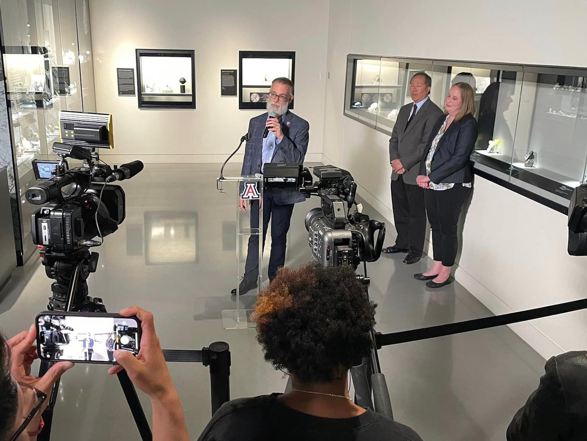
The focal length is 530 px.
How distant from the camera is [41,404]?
90 centimetres

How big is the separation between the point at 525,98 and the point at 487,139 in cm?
56

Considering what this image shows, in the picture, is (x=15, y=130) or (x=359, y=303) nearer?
(x=359, y=303)

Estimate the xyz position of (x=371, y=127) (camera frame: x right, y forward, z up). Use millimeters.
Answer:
(978, 6790, 1175)

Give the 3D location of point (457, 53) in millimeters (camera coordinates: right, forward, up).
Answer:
(1378, 4559, 1407)

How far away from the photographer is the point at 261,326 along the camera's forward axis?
1.16 metres

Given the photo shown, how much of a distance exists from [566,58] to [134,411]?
310 cm

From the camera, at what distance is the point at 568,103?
11.3ft

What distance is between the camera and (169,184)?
7570mm

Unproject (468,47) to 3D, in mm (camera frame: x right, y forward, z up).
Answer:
(1413, 4397, 1402)

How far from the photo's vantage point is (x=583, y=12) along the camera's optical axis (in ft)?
10.3

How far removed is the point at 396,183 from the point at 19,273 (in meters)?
3.44

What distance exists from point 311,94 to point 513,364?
6.82m

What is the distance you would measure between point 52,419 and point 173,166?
21.7 ft

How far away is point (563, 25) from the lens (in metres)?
3.31

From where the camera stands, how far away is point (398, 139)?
16.4 ft

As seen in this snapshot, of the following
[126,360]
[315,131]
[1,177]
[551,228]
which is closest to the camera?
[126,360]

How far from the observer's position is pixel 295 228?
5890 mm

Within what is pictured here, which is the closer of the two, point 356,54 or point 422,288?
point 422,288

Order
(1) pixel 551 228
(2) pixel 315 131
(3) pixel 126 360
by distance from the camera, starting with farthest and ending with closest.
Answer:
(2) pixel 315 131, (1) pixel 551 228, (3) pixel 126 360

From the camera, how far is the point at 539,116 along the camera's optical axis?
371 centimetres

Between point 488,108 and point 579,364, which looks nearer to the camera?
point 579,364

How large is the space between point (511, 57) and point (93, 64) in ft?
22.5
